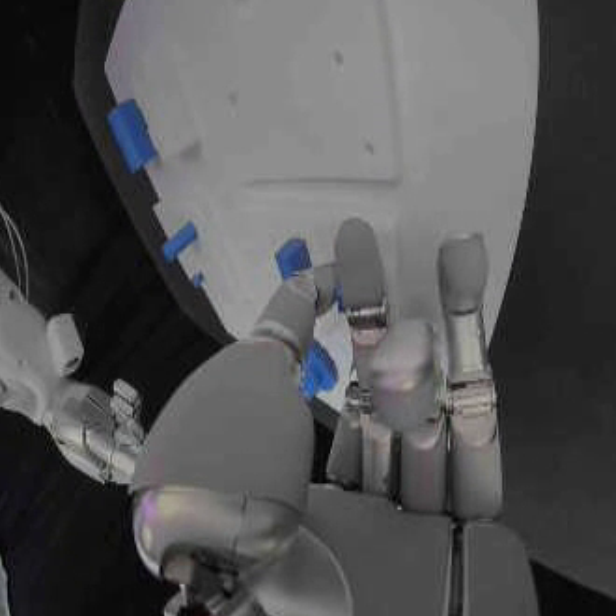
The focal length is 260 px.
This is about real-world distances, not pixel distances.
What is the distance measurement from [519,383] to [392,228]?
97 mm

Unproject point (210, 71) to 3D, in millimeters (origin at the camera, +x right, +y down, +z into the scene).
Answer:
(-52, -102, 111)

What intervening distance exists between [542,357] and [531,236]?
54 millimetres

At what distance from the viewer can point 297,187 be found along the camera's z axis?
125 millimetres

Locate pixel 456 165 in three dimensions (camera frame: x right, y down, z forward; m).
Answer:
(0.048, -0.039, 0.071)

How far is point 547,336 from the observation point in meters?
0.08

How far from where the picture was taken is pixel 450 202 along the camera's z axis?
80 millimetres

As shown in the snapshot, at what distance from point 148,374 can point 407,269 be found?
51.01 inches

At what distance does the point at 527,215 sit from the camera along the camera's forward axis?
0.07 meters

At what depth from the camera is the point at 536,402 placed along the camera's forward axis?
0.10 meters

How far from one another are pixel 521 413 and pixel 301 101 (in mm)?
174

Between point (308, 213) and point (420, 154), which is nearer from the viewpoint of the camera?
point (420, 154)

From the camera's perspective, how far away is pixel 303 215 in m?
0.14

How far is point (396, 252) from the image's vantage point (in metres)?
0.11

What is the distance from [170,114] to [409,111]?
0.495ft

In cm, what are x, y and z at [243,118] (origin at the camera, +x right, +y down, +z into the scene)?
(-3.3, -7.9, 11.7)

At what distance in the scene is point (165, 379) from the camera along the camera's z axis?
3.367ft

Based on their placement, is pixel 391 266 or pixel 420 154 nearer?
pixel 420 154

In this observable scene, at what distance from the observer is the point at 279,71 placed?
0.09 meters

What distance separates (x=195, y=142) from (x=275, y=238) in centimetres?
7.9

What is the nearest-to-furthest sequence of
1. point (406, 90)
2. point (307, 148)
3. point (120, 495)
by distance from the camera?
1. point (406, 90)
2. point (307, 148)
3. point (120, 495)

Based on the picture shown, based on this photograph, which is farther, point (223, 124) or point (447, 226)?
point (223, 124)

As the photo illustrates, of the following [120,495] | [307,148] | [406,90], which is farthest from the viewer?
[120,495]
